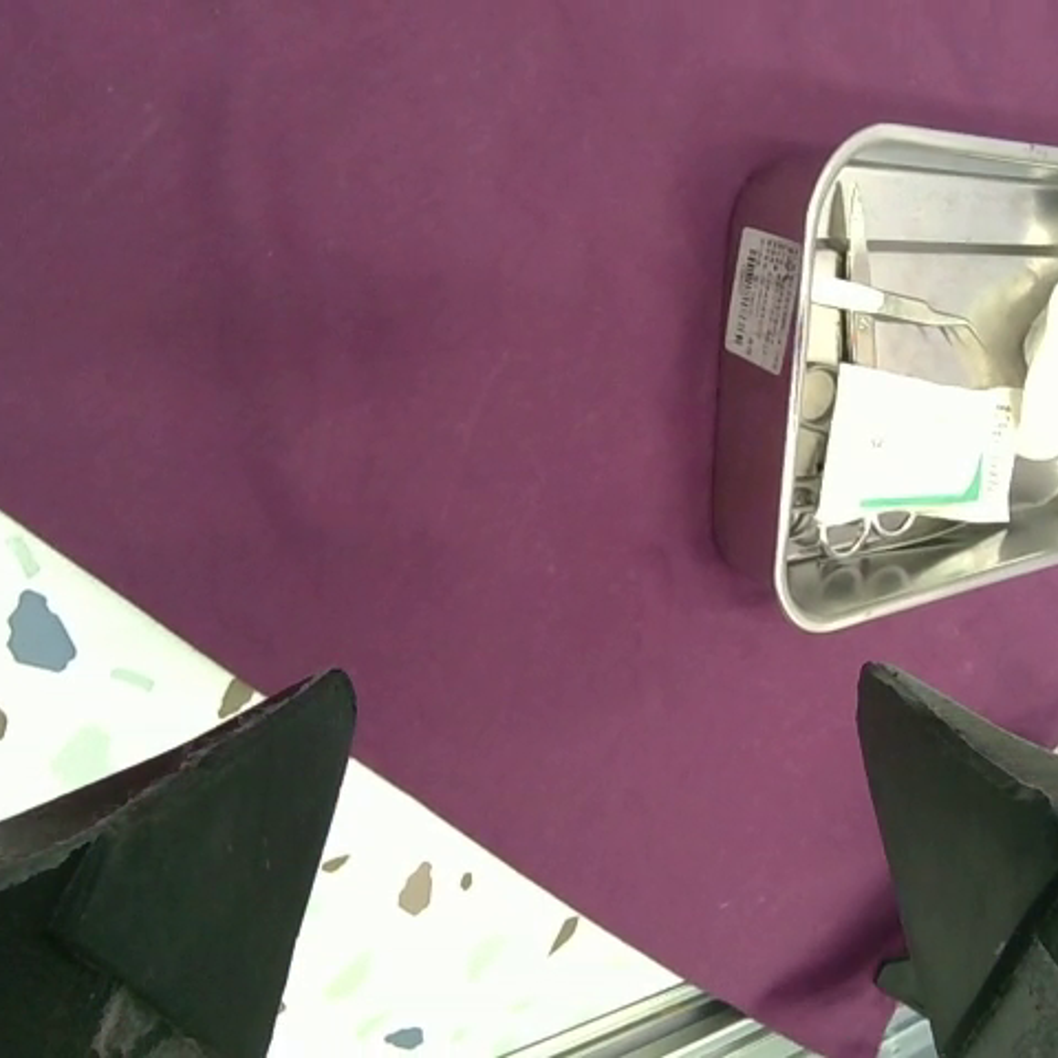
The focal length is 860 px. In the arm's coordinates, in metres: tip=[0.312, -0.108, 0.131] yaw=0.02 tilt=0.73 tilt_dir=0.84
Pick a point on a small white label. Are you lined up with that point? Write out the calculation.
Small white label: at (768, 258)
Where the gripper would land, going straight down: (400, 506)
Error right in the image ≈ 0.109 m
Error up in the image ≈ 0.068 m
Image right, in the arm's axes = (cos(yaw), sin(yaw)) = (cos(0.02), sin(0.02)) = (1.000, 0.020)
Image up, in the arm's axes = (-sin(yaw), cos(yaw)) = (-0.020, 1.000)
Move = error right · image right + error up · image up = 0.109 · (1.000, 0.020) + 0.068 · (-0.020, 1.000) = (0.108, 0.070) m
Goal = tip + move = (0.312, -0.108) + (0.108, 0.070) = (0.420, -0.038) m
Distance to move = √(0.108² + 0.070²) = 0.129 m
Lined up (within 0.02 m)? 0.129 ≥ 0.02, so no
